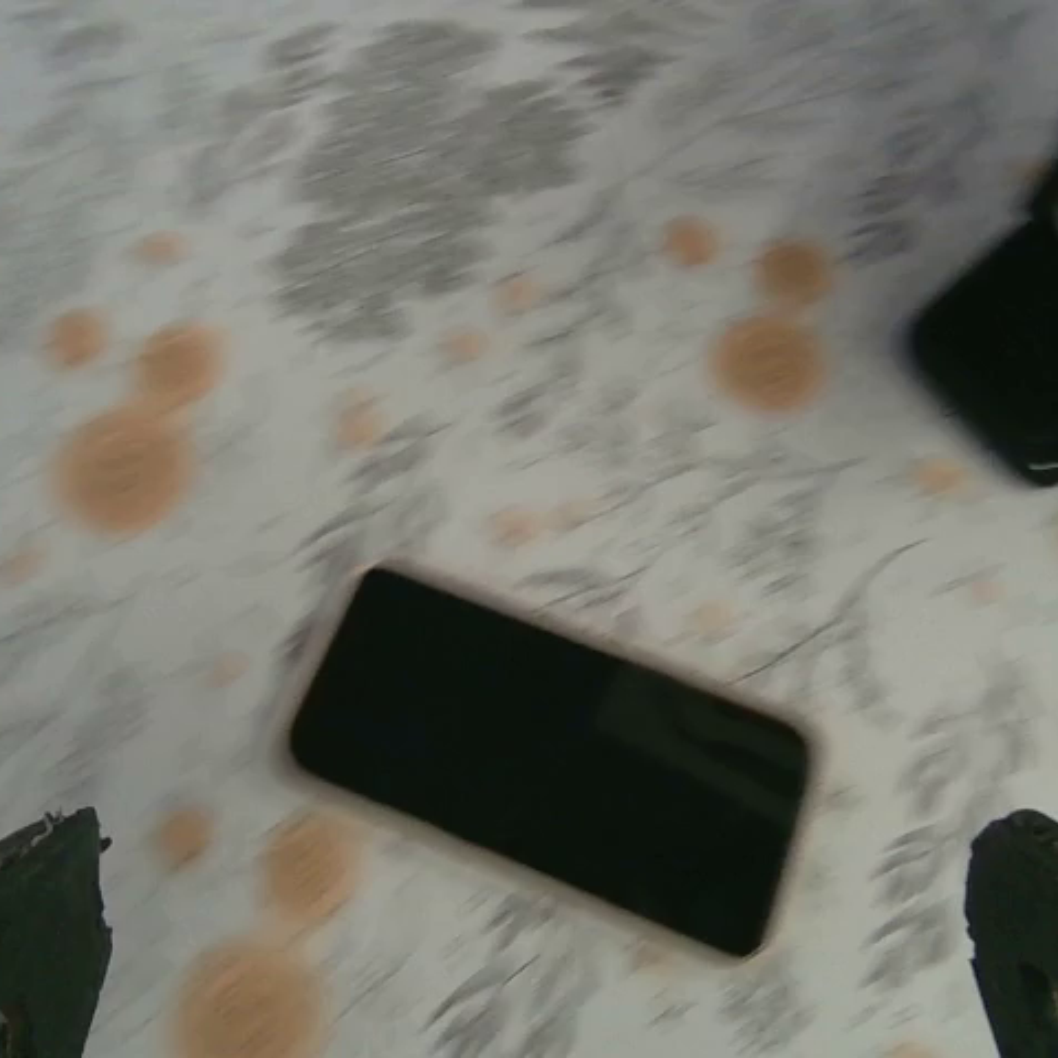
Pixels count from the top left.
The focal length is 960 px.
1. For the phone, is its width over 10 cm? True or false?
false
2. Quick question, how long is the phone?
14.5 cm
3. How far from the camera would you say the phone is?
27.2 cm
